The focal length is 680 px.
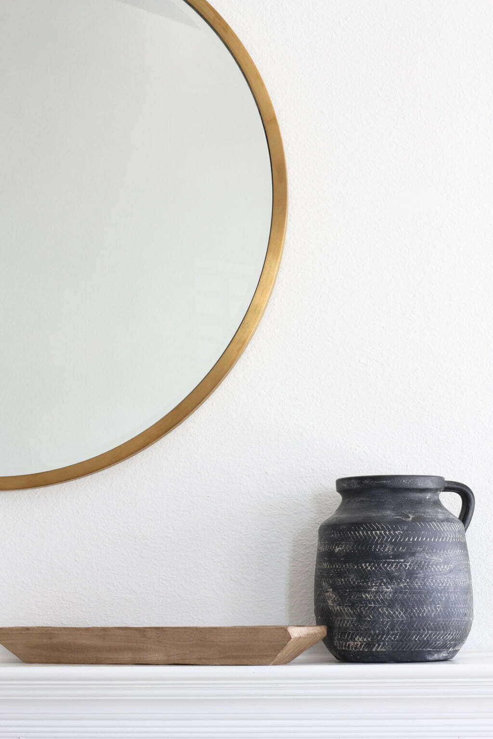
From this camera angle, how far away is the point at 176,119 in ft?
3.78

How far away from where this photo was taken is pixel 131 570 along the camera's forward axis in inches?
41.3

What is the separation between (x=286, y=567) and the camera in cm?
104

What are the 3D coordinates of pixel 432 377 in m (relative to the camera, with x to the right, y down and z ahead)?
(0.30, 0.01, 1.10)

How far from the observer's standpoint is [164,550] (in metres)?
1.05

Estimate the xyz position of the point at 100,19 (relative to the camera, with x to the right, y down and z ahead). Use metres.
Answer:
(-0.25, -0.60, 1.17)

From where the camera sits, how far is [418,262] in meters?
1.13

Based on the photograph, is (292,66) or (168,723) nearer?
(168,723)

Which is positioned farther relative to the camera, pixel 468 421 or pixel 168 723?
pixel 468 421

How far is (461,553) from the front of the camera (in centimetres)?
90

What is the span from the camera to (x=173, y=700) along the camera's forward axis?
808 mm

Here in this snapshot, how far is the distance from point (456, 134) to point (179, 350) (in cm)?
60

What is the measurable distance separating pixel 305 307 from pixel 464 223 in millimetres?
303

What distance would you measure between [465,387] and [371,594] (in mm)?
394

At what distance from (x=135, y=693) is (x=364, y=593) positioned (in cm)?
31

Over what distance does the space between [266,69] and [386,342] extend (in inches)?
20.4

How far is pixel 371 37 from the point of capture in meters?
1.18

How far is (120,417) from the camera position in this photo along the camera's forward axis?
108 centimetres

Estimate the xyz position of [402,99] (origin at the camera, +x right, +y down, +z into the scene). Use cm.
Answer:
(27, -46, 117)

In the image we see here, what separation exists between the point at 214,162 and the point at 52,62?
0.33 m
